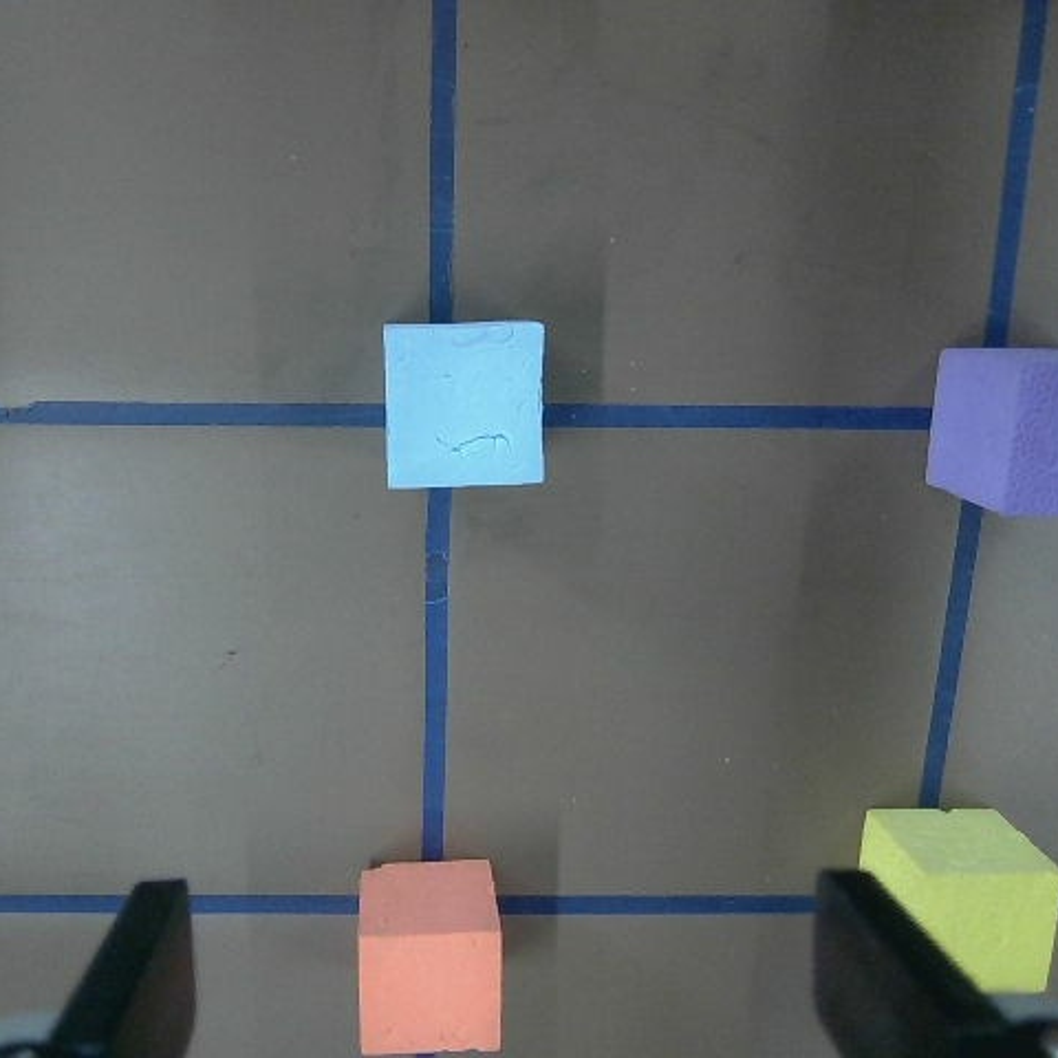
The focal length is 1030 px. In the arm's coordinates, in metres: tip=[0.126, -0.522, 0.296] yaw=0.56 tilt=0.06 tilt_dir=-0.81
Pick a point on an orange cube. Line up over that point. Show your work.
Orange cube: pixel (428, 920)
Going straight down, the gripper lands at: (441, 544)
Offset right in the picture: about -0.009 m
Offset up in the picture: about -0.159 m
Picture right, in the arm's axes = (cos(yaw), sin(yaw)) = (cos(0.56), sin(0.56)) = (0.847, 0.531)
Picture up, in the arm's axes = (-sin(yaw), cos(yaw)) = (-0.531, 0.847)
Move = offset right * picture right + offset up * picture up = -0.009 * (0.847, 0.531) + (-0.159) * (-0.531, 0.847) = (0.077, -0.139) m
Goal = tip + move = (0.126, -0.522) + (0.077, -0.139) = (0.203, -0.661) m
Distance to move = sqrt(0.077^2 + (-0.139)^2) = 0.159 m
Lined up already (within 0.02 m)? 0.159 >= 0.02, so no
